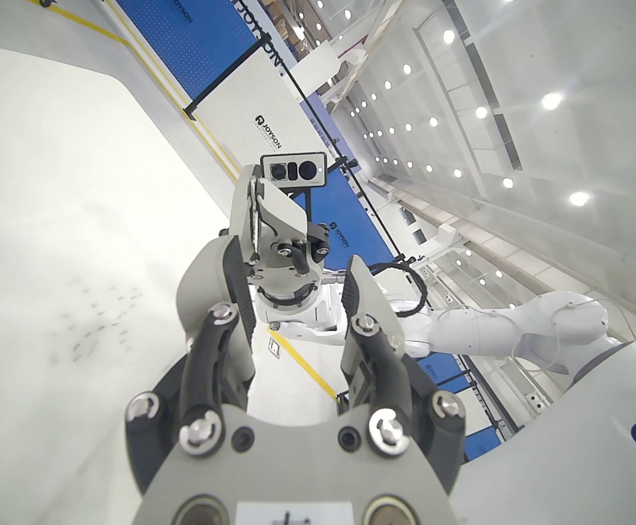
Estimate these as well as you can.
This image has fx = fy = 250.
The distance from the camera to point (x=124, y=403) is 0.22 metres.
The scene depth at point (x=330, y=34) is 6.58 metres.
The z-distance from the camera to point (x=570, y=154) is 4.17 metres.
In camera coordinates, point (x=435, y=84) has a depth of 5.70 metres.
From the lens, point (x=337, y=414) is about 2.13 metres away.
